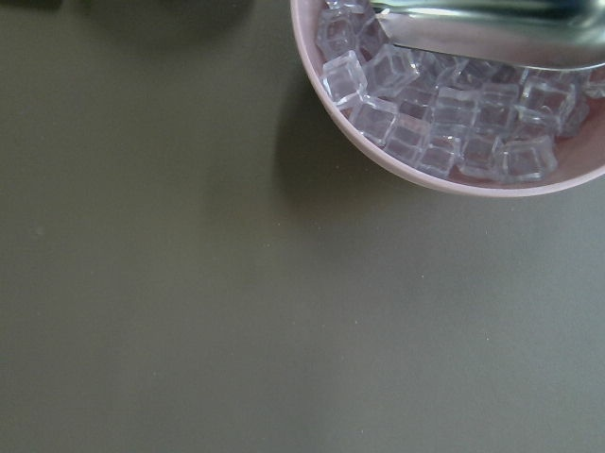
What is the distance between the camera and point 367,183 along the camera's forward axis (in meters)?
0.30

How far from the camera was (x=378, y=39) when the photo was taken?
25.8 cm

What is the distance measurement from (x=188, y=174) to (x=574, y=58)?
238 millimetres

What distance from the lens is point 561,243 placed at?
0.959 feet

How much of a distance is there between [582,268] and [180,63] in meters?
0.31

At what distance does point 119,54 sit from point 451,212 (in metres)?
0.26

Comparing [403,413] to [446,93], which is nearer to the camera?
[446,93]

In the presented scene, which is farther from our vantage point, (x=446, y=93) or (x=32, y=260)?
(x=32, y=260)

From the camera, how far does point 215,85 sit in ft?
1.02

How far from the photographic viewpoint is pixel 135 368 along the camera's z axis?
0.29 meters

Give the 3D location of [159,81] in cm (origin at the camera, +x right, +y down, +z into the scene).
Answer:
(-10.3, -10.3, 31.2)

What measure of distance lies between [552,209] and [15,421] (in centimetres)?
38.8

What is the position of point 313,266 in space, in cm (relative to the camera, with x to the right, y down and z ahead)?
(0.7, 2.8, 29.6)

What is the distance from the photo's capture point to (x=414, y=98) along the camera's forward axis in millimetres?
261

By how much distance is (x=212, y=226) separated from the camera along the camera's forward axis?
301 mm

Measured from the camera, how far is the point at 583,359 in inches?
11.19

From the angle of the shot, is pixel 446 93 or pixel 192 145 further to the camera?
pixel 192 145

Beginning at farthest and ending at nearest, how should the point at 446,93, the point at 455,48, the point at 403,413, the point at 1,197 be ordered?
the point at 1,197
the point at 403,413
the point at 446,93
the point at 455,48

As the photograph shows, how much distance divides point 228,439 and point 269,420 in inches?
1.18

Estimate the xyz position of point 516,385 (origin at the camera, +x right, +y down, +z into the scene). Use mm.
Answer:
(139, 105, 284)

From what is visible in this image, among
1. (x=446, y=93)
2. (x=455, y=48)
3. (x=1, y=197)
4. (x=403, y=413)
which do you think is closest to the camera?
(x=455, y=48)

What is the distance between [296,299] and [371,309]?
0.167 ft

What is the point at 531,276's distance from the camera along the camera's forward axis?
291 millimetres
